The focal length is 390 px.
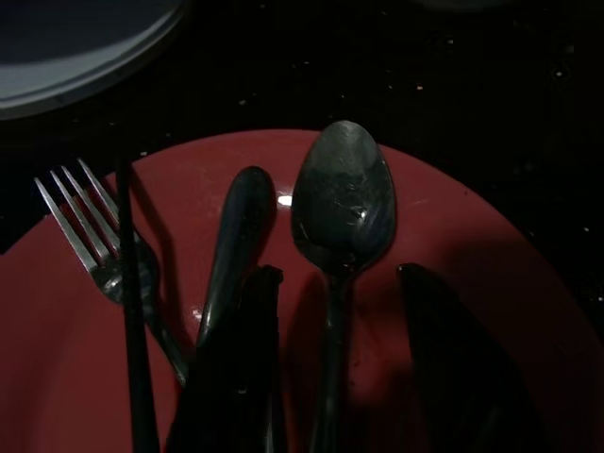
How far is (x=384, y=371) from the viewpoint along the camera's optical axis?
0.120 meters

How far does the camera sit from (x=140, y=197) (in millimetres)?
152

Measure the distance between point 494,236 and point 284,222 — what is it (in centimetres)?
7.5

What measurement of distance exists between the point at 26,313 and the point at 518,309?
16.1 cm

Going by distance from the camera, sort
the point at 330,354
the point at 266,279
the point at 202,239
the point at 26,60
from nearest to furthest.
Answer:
the point at 266,279
the point at 330,354
the point at 202,239
the point at 26,60

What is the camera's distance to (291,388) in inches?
4.66

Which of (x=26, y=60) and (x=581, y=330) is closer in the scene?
(x=581, y=330)

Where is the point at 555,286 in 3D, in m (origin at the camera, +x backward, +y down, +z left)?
(-0.120, 0.019, -0.078)

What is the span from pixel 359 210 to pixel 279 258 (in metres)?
0.034

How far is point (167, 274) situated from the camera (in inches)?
5.56

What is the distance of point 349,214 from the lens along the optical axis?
136 millimetres

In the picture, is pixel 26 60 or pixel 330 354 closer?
pixel 330 354

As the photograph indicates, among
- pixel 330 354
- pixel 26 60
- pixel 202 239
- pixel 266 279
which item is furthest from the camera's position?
pixel 26 60

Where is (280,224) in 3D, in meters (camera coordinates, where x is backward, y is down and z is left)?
(-0.149, -0.001, 0.010)

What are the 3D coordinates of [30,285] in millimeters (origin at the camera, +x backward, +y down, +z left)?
(-134, 21, 96)

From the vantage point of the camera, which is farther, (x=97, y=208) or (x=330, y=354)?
(x=97, y=208)

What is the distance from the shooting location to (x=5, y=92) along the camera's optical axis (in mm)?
206

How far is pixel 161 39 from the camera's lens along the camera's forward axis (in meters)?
0.231

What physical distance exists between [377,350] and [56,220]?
0.127 meters

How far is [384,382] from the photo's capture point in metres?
0.118

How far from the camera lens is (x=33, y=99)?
0.204 m

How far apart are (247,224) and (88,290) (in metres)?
0.062
